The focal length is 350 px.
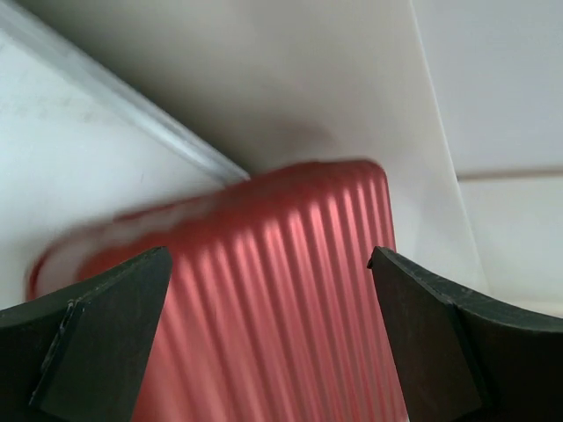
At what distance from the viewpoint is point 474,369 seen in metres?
0.07

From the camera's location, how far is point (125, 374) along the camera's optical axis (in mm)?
108

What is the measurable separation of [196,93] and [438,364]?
459 millimetres

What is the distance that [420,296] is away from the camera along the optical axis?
9.8 cm

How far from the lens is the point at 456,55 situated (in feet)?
1.11

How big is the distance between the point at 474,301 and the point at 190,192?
1.541 ft

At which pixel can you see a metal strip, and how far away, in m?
(132, 110), 0.463 m

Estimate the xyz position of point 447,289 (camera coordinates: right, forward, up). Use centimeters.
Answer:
(4.5, 9.4, -2.0)

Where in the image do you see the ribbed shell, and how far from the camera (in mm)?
(281, 290), 322 mm

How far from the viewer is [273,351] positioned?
31.4 cm

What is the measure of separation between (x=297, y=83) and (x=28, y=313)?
1.265ft

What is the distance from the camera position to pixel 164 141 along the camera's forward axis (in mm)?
491

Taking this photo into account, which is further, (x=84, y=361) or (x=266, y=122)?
(x=266, y=122)

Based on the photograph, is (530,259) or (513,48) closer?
(513,48)

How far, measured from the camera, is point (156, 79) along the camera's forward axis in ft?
1.50

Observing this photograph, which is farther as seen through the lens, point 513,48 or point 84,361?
point 513,48

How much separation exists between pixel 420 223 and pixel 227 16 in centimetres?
48.3

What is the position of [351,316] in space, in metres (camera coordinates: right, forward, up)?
(0.077, 0.391, -0.114)

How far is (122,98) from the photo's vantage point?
0.46 metres
